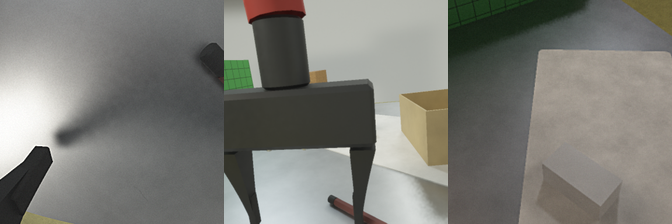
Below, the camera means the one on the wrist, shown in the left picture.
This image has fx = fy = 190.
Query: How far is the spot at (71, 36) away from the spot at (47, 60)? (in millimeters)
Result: around 17 mm
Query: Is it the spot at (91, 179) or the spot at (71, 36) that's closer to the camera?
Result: the spot at (71, 36)
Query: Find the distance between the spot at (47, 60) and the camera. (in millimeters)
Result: around 86 mm
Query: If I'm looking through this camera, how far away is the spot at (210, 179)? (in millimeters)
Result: around 98 mm
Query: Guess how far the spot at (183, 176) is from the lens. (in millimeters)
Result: around 100 mm
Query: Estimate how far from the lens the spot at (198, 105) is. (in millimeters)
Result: around 83 mm
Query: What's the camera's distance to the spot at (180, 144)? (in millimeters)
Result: around 92 mm
